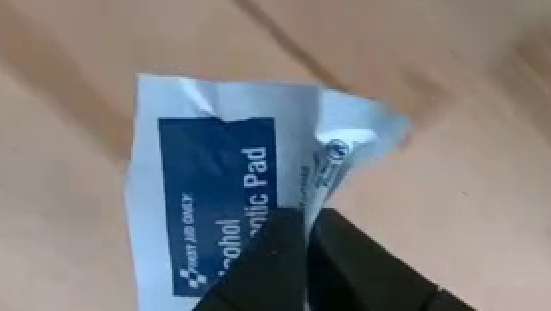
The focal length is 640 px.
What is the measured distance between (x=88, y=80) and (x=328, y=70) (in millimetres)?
52

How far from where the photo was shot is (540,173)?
14.4 cm

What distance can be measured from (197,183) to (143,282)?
0.100 feet

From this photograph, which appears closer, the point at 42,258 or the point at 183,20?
the point at 183,20

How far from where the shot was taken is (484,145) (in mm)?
142

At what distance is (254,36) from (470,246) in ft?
0.230

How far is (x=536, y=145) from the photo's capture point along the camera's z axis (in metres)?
0.141

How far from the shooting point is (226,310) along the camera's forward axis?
0.070 meters

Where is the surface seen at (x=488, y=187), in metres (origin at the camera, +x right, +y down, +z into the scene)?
(0.048, 0.007, 0.145)

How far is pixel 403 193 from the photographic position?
0.147 metres

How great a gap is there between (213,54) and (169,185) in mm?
31

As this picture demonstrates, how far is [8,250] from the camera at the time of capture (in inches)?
6.10

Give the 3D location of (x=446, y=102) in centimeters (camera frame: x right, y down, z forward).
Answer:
(3.6, -1.1, 13.8)

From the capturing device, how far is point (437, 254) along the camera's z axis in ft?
0.501

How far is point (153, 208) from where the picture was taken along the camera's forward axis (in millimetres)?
146
